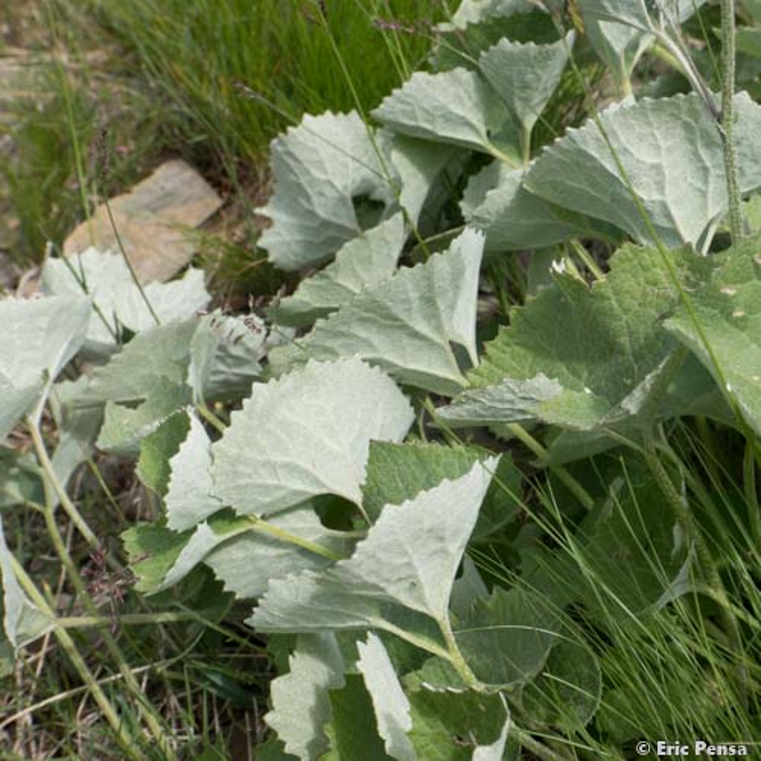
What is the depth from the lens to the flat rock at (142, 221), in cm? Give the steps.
Edge pixels: (71, 254), (177, 159)
Actual size across the line of sight ≈ 23.5 cm
Size in the image = √((177 − 71)² + (254 − 159)²) = 142 px
Focal length ≈ 1090 px
Distance = focal length × actual size / size in the image = 1090 × 23.5 / 142 = 180.4 cm
